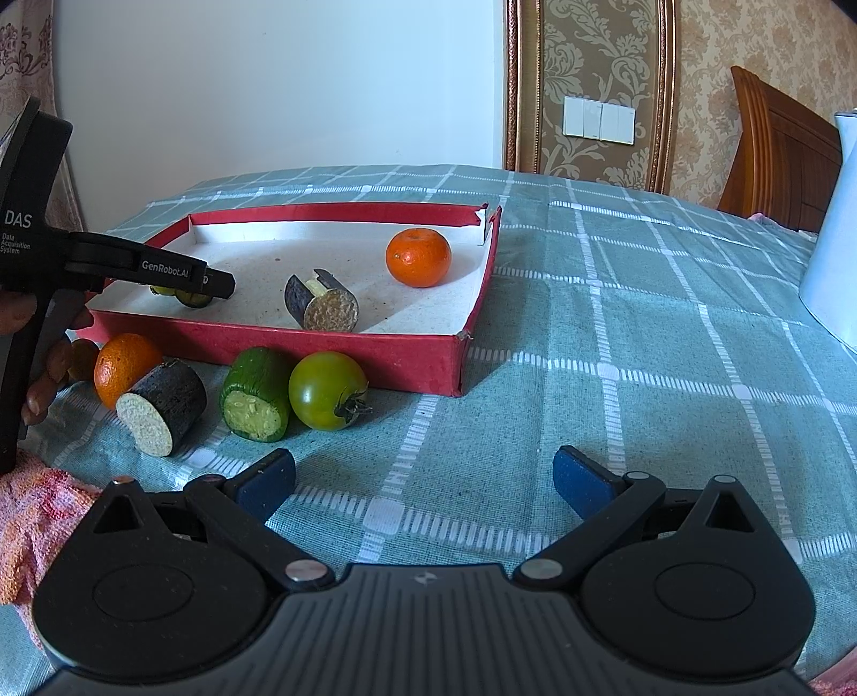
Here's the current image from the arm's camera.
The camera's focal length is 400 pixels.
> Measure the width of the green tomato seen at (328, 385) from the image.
I'd estimate 0.033 m.
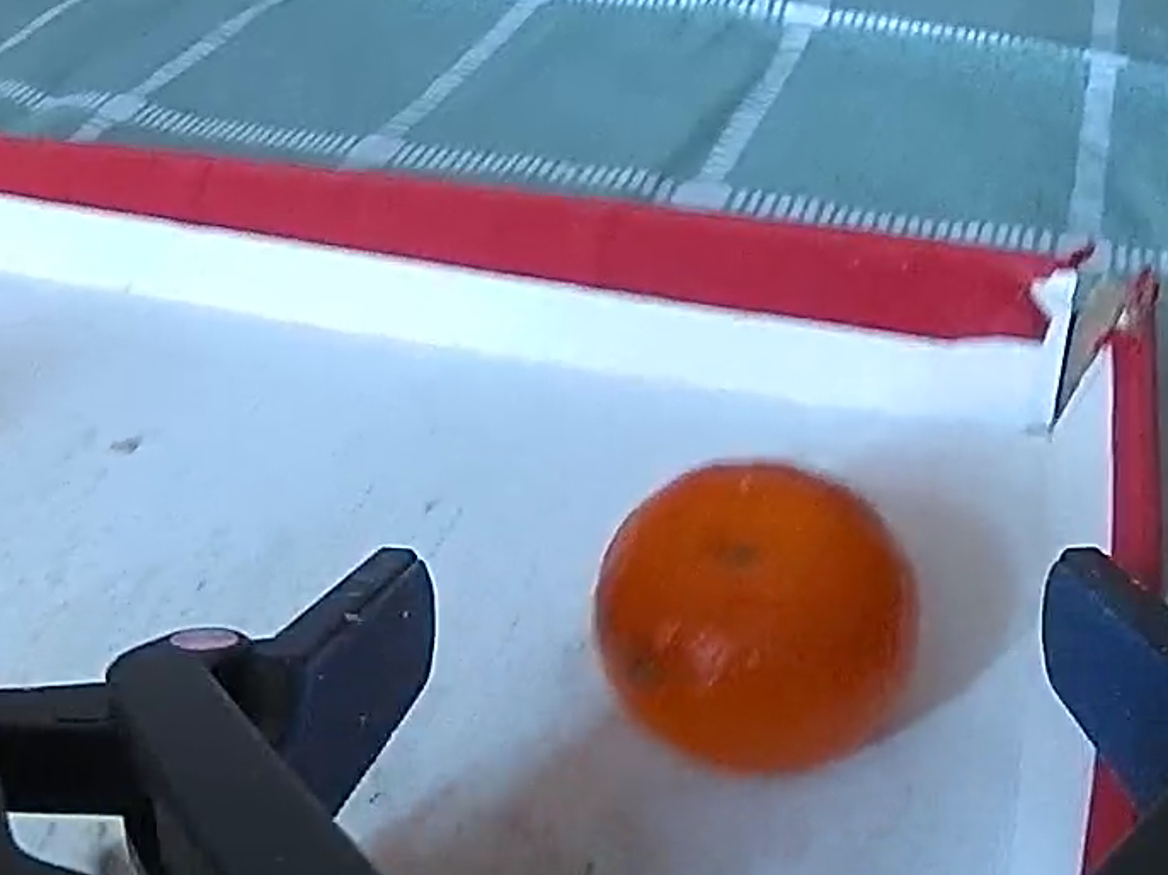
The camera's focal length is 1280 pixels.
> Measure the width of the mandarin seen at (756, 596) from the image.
I'd estimate 0.042 m.
